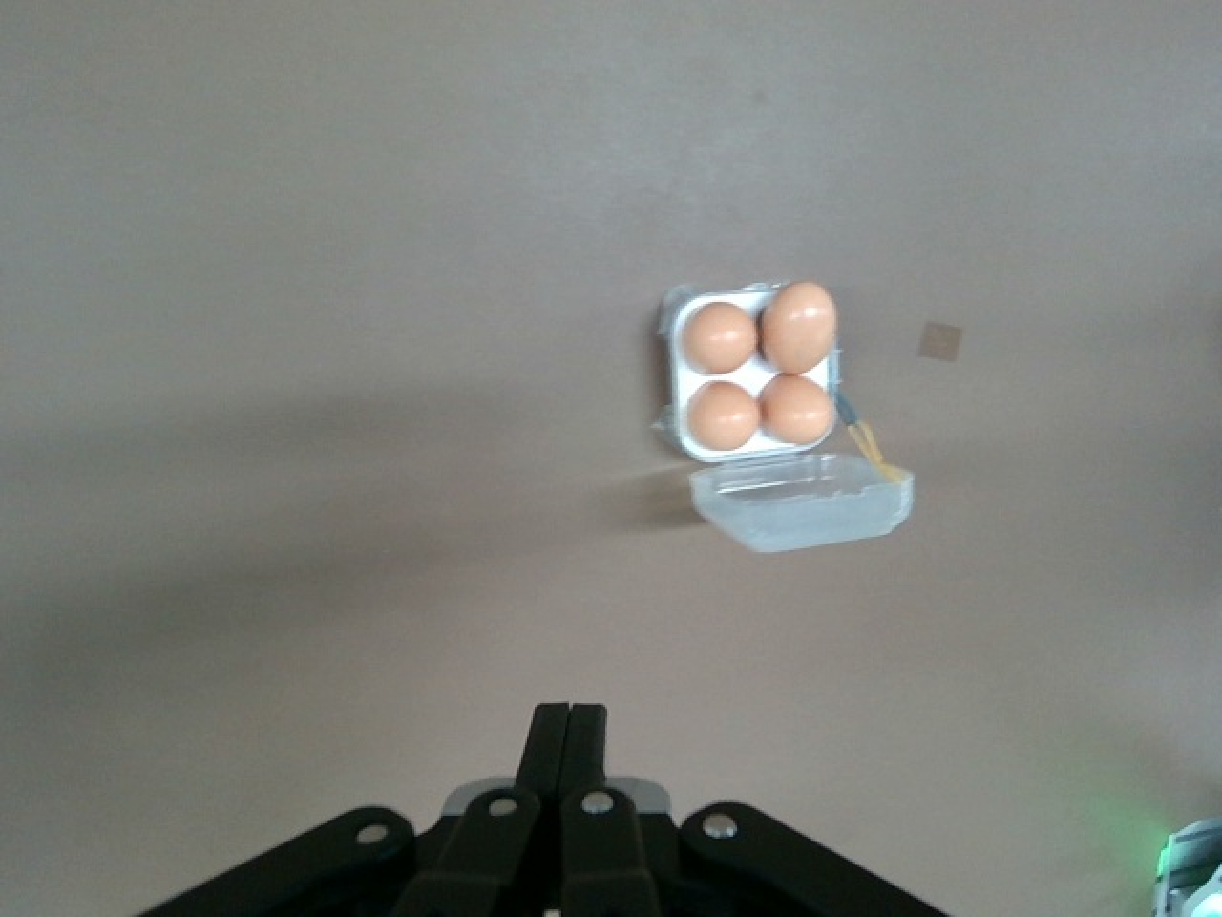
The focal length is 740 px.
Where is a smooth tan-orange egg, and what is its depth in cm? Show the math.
Location: (722, 415)
Edges: (697, 391), (747, 441)
Size in the image = √((747 - 697)² + (441 - 391)²) = 71 px
Physical size ≈ 4.1 cm
Distance = focal length × physical size / size in the image = 740 × 4.1 / 71 = 42.7 cm
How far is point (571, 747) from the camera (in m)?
0.138
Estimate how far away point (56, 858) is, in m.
0.460
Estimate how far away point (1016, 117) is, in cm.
47.1
